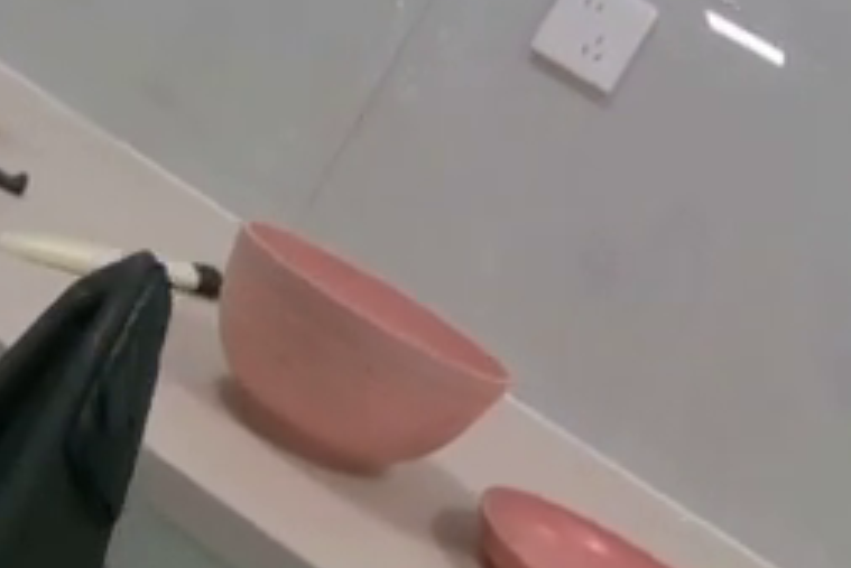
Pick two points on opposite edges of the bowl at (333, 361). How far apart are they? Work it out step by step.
Physical span ~ 12.1 cm
Endpoints: (219, 296), (458, 433)
Span in pixels = sqrt((458 - 219)**2 + (433 - 296)**2) = 275 px
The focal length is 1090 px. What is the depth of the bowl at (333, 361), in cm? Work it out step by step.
Depth = focal length * physical span / span in pixels = 1090 * 12.1 / 275 = 48.0 cm
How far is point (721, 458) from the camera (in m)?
0.94
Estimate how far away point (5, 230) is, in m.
0.51
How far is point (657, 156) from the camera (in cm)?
94.8
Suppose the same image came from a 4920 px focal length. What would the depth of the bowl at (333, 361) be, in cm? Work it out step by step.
Depth = focal length * physical span / span in pixels = 4920 * 12.1 / 275 = 216.5 cm
